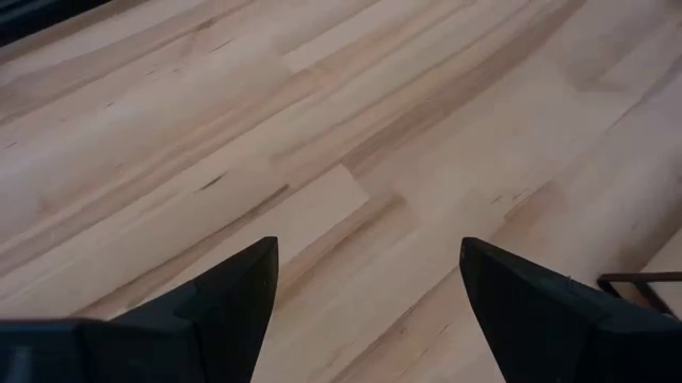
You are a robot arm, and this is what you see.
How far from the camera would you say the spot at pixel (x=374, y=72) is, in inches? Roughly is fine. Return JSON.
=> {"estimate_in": 14}
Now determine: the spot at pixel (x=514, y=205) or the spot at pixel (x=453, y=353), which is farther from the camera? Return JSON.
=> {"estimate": "spot at pixel (x=514, y=205)"}
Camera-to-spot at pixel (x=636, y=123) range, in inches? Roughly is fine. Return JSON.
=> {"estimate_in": 15}
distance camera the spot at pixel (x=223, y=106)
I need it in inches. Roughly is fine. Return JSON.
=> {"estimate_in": 12}
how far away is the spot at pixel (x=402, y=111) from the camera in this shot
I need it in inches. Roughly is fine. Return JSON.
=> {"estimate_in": 13}
